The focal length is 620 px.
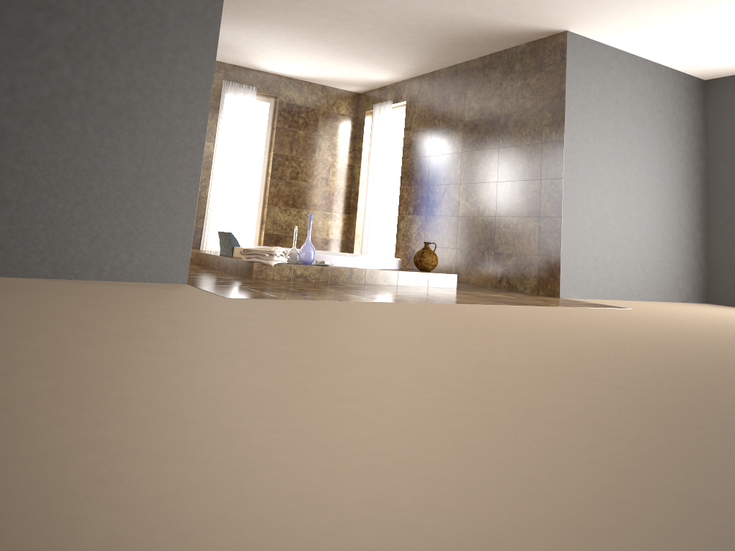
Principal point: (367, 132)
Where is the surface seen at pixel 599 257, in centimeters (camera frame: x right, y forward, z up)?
(219, 585, -117)

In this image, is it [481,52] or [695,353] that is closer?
[695,353]

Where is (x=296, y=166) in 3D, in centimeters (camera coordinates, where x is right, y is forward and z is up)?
(-97, 849, -46)

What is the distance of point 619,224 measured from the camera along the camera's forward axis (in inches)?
239

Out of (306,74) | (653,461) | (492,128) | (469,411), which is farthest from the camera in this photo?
(306,74)

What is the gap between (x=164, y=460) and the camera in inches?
36.2

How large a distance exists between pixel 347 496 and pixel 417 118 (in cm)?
704

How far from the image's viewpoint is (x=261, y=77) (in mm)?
8362

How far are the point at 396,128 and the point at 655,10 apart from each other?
4301 millimetres

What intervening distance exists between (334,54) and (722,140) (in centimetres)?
446

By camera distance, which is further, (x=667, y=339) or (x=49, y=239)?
(x=49, y=239)

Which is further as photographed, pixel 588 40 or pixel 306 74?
pixel 306 74

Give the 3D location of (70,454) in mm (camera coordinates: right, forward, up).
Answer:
(-435, 910, -472)

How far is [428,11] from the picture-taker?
18.9 ft

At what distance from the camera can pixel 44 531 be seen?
0.68 metres

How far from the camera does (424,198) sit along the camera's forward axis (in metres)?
7.43

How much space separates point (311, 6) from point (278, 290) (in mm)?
2978

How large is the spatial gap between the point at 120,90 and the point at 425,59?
417 centimetres

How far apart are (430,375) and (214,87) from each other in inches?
267

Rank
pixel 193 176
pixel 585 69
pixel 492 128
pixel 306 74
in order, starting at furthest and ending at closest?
1. pixel 306 74
2. pixel 492 128
3. pixel 585 69
4. pixel 193 176

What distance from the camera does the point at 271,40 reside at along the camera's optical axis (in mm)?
7024

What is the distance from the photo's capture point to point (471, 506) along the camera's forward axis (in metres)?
0.85

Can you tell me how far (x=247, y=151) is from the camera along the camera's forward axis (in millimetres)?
8136
